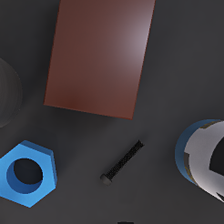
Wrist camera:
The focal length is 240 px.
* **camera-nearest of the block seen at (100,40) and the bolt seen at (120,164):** the block
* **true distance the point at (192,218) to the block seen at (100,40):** 15.0 centimeters
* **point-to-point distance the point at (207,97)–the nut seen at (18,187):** 15.2 centimeters
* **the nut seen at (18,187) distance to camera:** 16.0 centimeters
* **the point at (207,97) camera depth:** 19.4 centimeters
